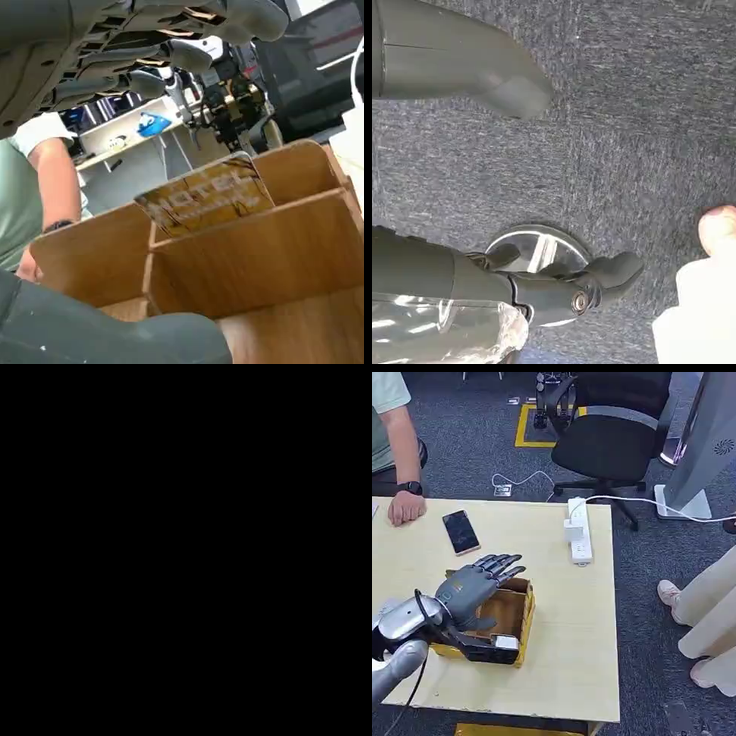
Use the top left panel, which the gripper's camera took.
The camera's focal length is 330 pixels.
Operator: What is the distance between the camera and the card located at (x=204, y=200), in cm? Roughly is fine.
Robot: 14 cm
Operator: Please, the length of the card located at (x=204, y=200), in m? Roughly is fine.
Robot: 0.05 m
